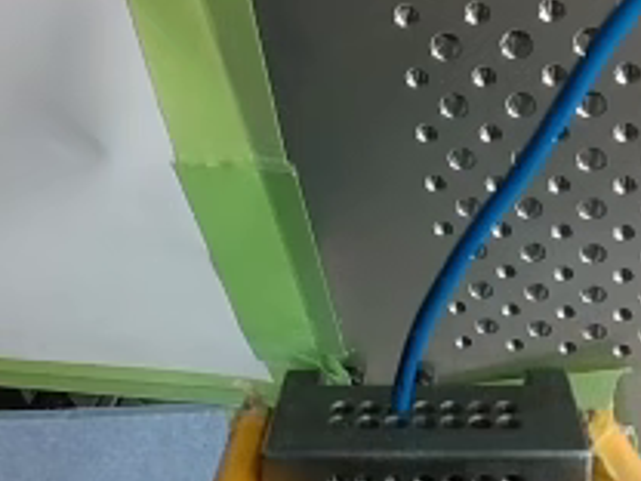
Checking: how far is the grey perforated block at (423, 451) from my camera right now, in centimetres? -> 11.3 cm.
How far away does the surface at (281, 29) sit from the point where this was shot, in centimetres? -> 28.1 cm.
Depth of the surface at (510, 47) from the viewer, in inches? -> 10.5 in.
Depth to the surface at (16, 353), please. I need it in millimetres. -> 457 mm.
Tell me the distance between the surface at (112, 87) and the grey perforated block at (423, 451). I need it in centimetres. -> 23.2 cm.
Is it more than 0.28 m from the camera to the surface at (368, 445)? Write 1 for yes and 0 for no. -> 0
